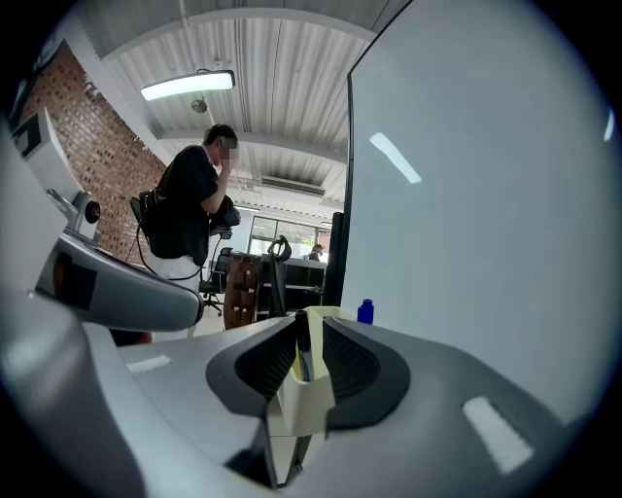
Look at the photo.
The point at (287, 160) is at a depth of 2.53 m.
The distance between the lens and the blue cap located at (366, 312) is 0.11 m.
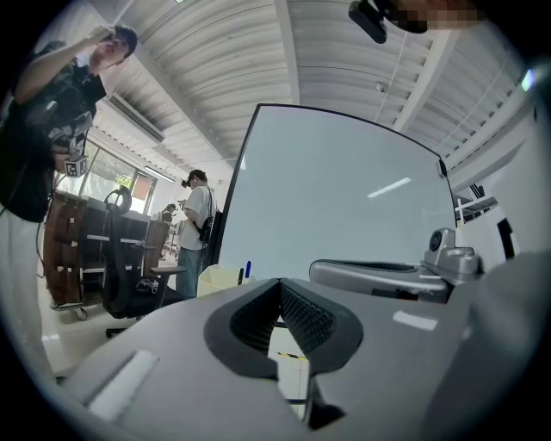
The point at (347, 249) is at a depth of 0.37 m.
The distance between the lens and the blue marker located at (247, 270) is 0.32 m.
